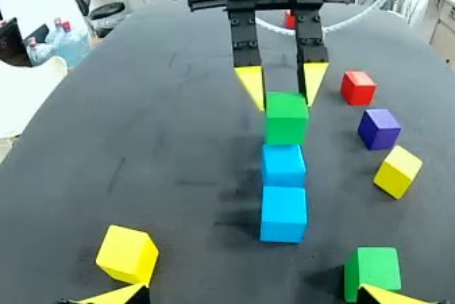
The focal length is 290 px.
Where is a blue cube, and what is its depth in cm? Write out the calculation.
Location: (285, 211)
Edge pixels: (283, 187), (283, 242)
Apparent size = 242 - 187 = 55 px
True size: about 4.0 cm
Distance = focal length * true size / apparent size = 290 * 4.0 / 55 = 21.1 cm
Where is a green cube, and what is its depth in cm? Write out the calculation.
Location: (285, 107)
Edge pixels: (266, 118), (308, 118)
Apparent size = 308 - 266 = 42 px
True size: about 3.2 cm
Distance = focal length * true size / apparent size = 290 * 3.2 / 42 = 22.1 cm
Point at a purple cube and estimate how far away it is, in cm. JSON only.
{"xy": [378, 127], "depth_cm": 25.2}
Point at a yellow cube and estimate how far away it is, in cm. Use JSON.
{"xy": [396, 174], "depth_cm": 22.4}
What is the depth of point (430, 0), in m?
1.581
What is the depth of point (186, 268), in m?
0.197
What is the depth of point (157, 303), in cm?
17.9
